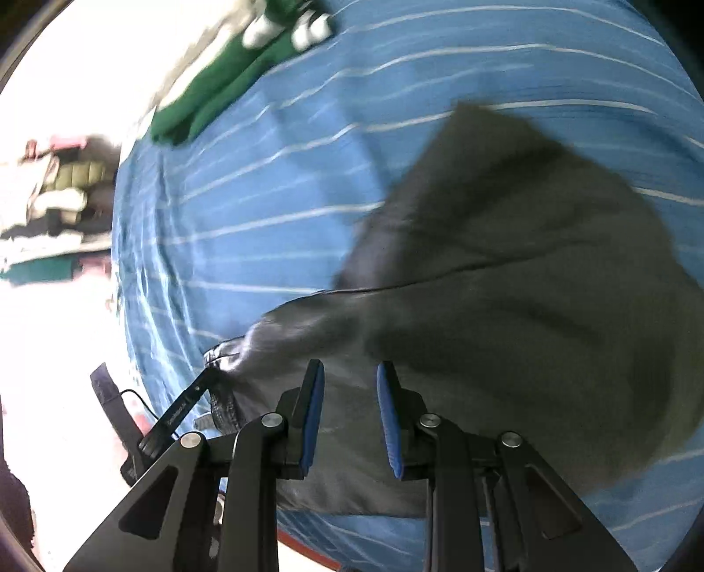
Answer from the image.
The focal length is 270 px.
Give me the depth of the surface at (430, 308). Report lengths in mm.
=> About 174 millimetres.
Distance of the surface at (439, 277) from the lens? Report lengths in mm.
=> About 174 millimetres.
the depth at the surface at (518, 348)? Report lengths in mm.
=> About 151 millimetres.
Could you tell me how far apart the surface at (435, 284) and the surface at (507, 232) really are? Report lengths in mm.
=> About 61 millimetres.
